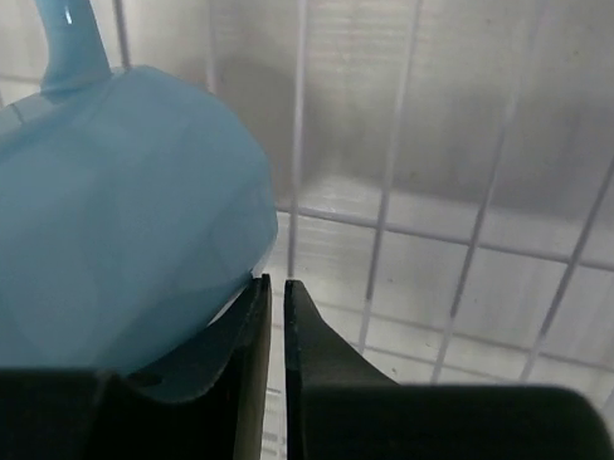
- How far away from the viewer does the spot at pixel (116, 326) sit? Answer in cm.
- 9.2 cm.
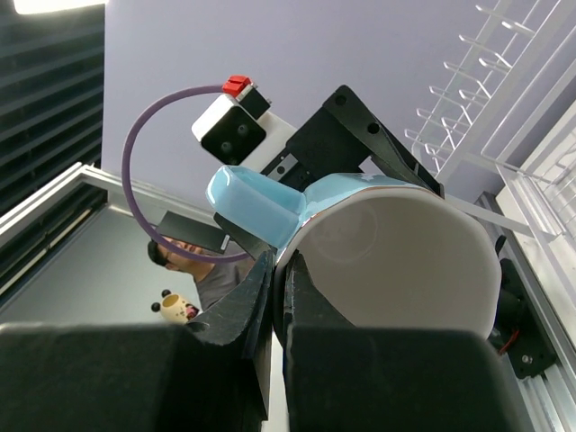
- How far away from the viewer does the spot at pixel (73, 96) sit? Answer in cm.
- 259.7 cm.
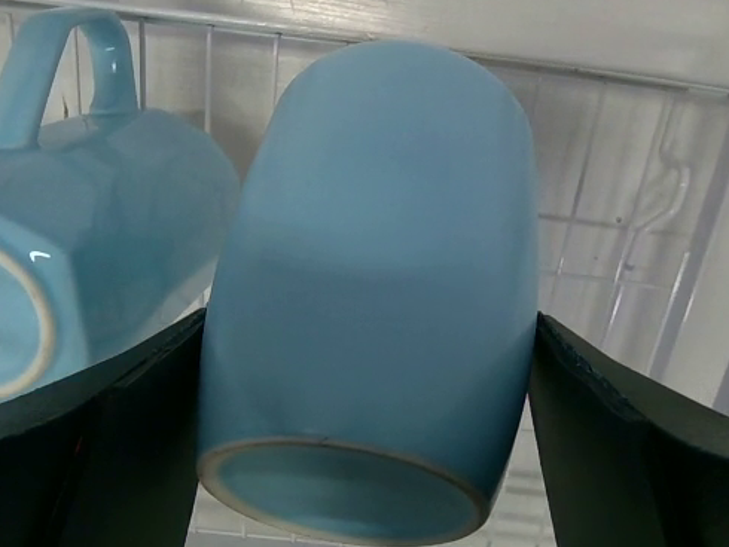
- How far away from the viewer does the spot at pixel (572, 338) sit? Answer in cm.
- 12.1 cm.
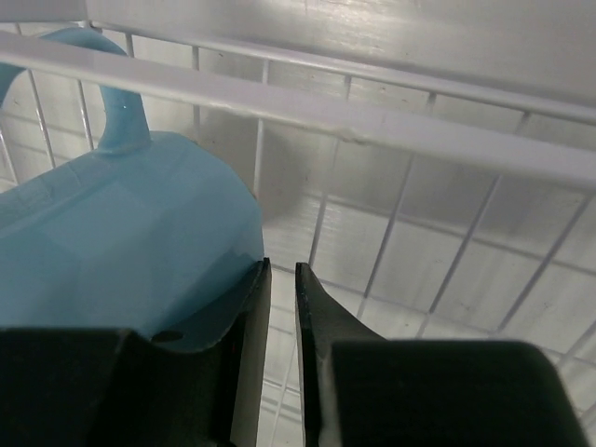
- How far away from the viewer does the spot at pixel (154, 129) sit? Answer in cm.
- 19.9 cm.
